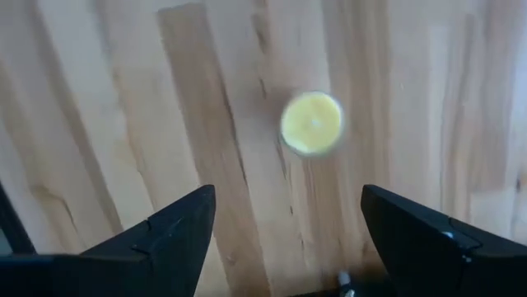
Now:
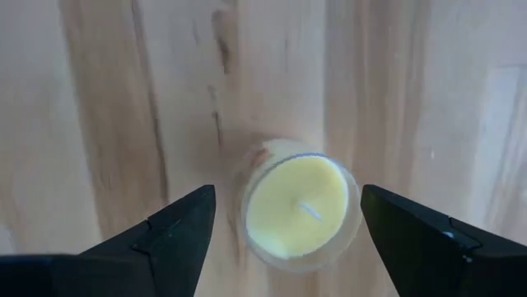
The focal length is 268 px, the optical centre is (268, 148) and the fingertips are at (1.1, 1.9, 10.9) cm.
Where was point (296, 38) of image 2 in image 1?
[305, 26]
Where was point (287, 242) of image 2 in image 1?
[308, 144]
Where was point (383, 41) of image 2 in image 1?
[359, 22]
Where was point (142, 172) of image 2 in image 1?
[217, 123]
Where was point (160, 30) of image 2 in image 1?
[221, 32]
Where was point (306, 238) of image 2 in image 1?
[318, 140]
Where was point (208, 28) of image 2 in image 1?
[250, 26]
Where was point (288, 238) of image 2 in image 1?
[308, 141]
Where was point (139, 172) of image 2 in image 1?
[216, 123]
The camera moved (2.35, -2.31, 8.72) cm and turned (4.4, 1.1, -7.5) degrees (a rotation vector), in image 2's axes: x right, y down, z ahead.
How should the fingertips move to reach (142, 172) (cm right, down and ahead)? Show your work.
Match in image 1: (217, 123)
Lens distortion: small
Corrected for the turn = (217, 123) rotated by (-4.4, -1.1, 7.5) degrees = (214, 137)
Disparity in x = 214 - 142 = 72 px
Pixels from centre = 214 - 268 = -54 px
Depth = (focal length * move right - pixels from centre * move ahead) / disparity = (268 * 2.35 - (-54) * 8.72) / 72 = (629.8 - (-470.88)) / 72 = 1100.68 / 72 = 15.3 cm
Right of the camera = (x - centre x) * depth / focal length = (142 - 268) * 15.3 / 268 = -7.2 cm
Down from the camera = (y - centre y) * depth / focal length = (172 - 148) * 15.3 / 268 = 1.4 cm
From the fingertips = (right, down, depth) - fingertips = (-7.2, 1.4, 15.3) - (1.1, 1.9, 10.9) = (-8.3, -0.5, 4.4) cm
Would the fingertips close on that exact spot? no
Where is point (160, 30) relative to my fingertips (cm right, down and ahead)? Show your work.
Match in image 1: (221, 32)
Lens distortion: small
Corrected for the turn = (221, 32) rotated by (-4.4, -1.1, 7.5) degrees = (231, 50)
Disparity in x = 231 - 160 = 71 px
Pixels from centre = 231 - 268 = -37 px
Depth = (focal length * move right - pixels from centre * move ahead) / disparity = (268 * 2.35 - (-37) * 8.72) / 71 = (629.8 - (-322.64)) / 71 = 952.44 / 71 = 13.4 cm
Right of the camera = (x - centre x) * depth / focal length = (160 - 268) * 13.4 / 268 = -5.4 cm
Down from the camera = (y - centre y) * depth / focal length = (30 - 148) * 13.4 / 268 = -5.9 cm
From the fingertips = (right, down, depth) - fingertips = (-5.4, -5.9, 13.4) - (1.1, 1.9, 10.9) = (-6.5, -7.8, 2.5) cm
Would the fingertips close on that exact spot? no
